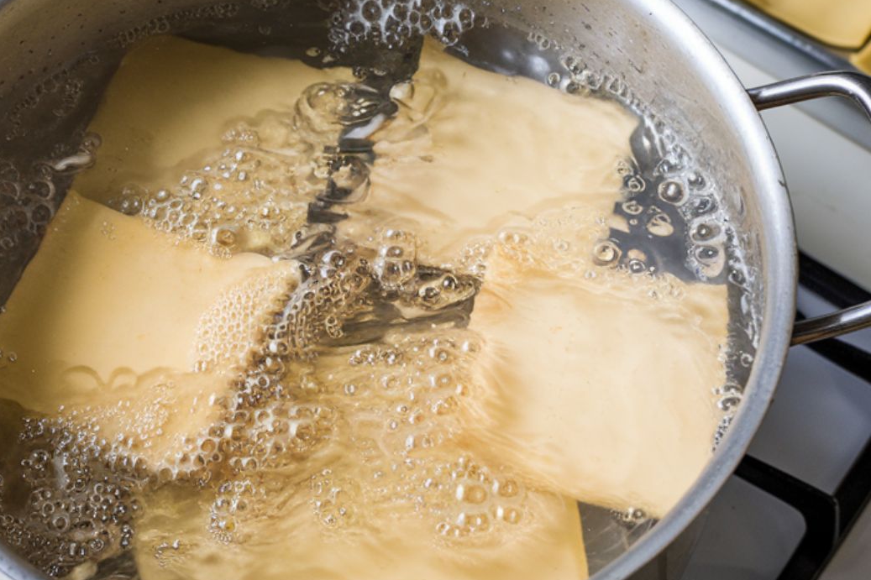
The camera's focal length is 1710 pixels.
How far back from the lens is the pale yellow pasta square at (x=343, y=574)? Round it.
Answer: Approximately 53 cm.
